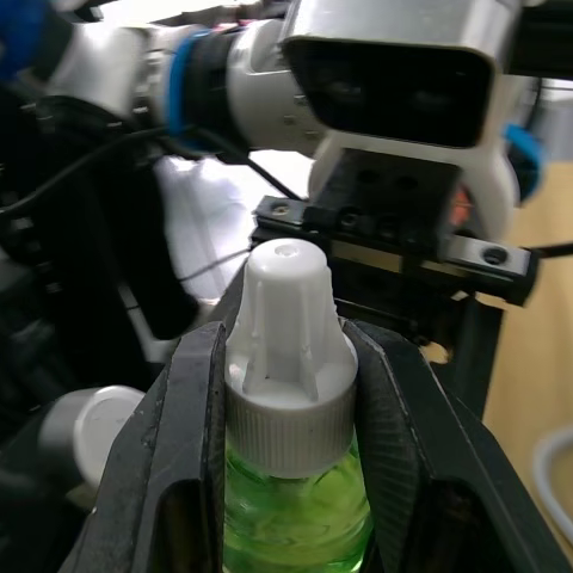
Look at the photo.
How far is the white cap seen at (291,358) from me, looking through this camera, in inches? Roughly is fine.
3 in from the camera.
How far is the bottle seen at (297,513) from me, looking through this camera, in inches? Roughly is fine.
4 in from the camera.
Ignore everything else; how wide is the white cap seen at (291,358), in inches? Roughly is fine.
Looks like 1 in.
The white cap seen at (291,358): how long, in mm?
Looks like 43 mm.
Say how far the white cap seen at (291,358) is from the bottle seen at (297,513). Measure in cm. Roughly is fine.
Close to 4 cm.
